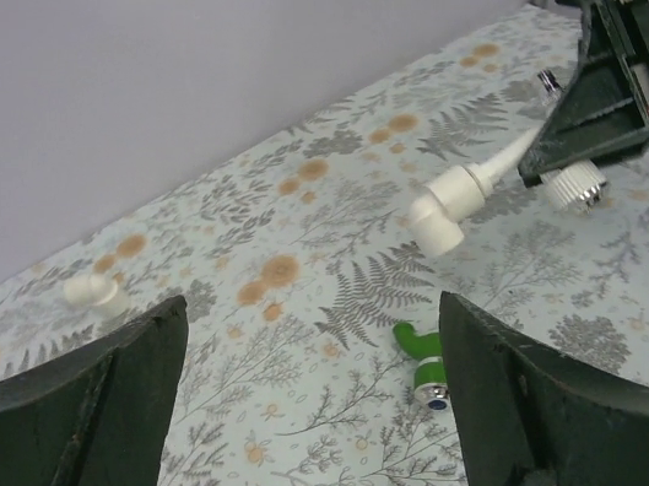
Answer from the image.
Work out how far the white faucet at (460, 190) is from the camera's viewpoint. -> ~0.338 m
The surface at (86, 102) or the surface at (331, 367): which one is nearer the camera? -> the surface at (331, 367)
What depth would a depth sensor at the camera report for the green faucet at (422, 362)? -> ~0.408 m
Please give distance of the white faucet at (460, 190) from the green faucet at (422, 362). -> ~0.156 m
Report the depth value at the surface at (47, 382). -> ~0.083 m
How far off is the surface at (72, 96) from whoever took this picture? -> ~0.555 m
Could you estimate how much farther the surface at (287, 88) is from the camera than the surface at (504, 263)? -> ~0.210 m
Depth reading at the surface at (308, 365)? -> ~0.462 m
